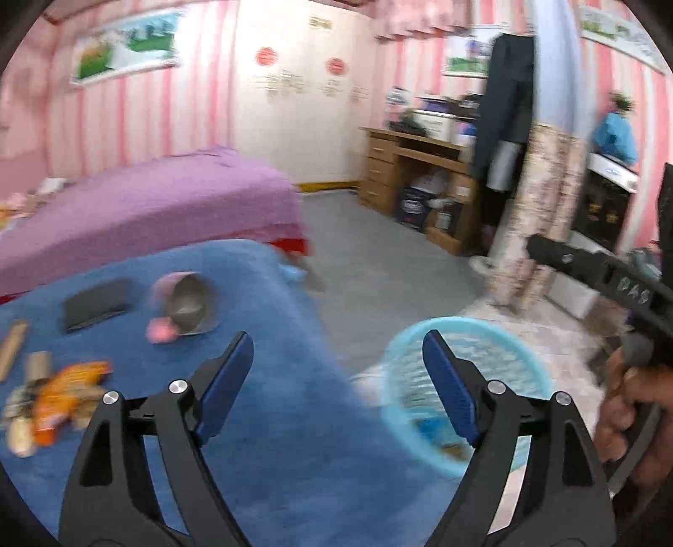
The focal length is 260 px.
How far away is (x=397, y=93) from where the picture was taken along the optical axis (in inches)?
72.41

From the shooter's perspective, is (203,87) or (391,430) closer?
(391,430)

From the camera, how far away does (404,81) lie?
83.30 inches

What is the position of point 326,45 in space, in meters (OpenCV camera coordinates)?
(-0.097, -2.215, 1.887)

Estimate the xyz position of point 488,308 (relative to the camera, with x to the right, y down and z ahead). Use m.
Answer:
(0.798, 0.213, 1.184)

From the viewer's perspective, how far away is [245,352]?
104 mm

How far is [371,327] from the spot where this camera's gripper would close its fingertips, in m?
0.946

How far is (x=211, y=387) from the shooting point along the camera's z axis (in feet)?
0.236

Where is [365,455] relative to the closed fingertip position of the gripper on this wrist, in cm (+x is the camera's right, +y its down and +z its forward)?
(2.7, 13.4, 5.9)

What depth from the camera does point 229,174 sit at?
43.32 inches

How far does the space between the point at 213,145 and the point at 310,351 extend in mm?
2849

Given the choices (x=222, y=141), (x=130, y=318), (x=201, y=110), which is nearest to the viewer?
(x=130, y=318)

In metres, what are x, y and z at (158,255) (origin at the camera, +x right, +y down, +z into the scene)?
(-0.338, -0.023, 0.412)

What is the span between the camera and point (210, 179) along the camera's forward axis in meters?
1.026

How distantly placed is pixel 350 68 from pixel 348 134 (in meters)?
0.767

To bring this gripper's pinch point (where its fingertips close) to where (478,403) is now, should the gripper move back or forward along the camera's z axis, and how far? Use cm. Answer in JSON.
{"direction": "back", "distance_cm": 6.7}

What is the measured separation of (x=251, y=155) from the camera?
213.7 centimetres

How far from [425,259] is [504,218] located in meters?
0.589

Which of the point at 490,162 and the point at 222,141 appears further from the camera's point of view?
the point at 222,141

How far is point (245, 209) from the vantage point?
985mm

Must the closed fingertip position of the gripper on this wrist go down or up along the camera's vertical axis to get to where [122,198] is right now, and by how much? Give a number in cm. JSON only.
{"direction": "up", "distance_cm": 34.6}

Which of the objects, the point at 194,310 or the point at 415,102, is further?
the point at 415,102

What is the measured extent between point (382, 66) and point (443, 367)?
321.0 cm

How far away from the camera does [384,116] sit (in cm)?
252.4

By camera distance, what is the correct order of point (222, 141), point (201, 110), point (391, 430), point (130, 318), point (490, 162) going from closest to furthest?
point (391, 430), point (130, 318), point (490, 162), point (201, 110), point (222, 141)

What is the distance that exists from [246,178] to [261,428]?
3.455 feet

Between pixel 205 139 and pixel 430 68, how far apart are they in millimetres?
2416
